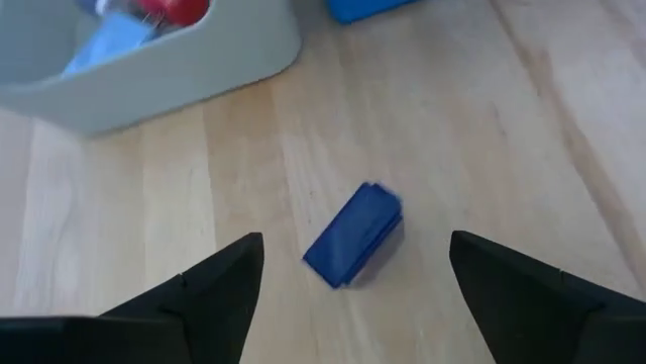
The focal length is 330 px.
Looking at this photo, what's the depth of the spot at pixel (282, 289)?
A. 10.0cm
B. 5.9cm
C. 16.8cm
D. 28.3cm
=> C
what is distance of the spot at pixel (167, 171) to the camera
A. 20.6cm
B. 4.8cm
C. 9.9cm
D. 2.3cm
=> A
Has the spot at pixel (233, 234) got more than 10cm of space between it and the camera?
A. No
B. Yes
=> B
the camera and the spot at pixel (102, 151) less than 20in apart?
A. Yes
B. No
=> A
